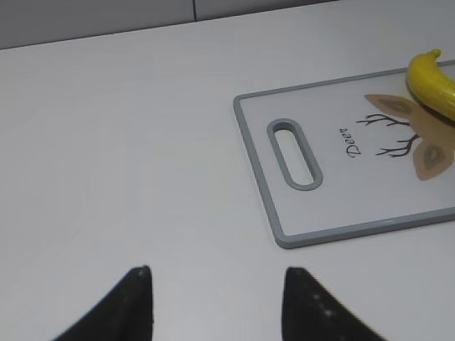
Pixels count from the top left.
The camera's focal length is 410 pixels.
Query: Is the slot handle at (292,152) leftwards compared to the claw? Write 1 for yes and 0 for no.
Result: 0
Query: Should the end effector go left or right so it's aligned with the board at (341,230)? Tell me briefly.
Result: From what I can see, right.
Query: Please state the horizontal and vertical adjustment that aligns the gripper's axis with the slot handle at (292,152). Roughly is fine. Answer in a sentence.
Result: It's 9 cm right and 5 cm down.
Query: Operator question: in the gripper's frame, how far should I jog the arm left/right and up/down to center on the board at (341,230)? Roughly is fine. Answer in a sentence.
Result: It's 12 cm right and 10 cm down in the gripper's frame.
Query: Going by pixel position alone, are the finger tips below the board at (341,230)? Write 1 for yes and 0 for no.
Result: 1.
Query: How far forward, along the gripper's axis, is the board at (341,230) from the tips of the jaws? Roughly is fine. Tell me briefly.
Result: The board at (341,230): 25 cm.
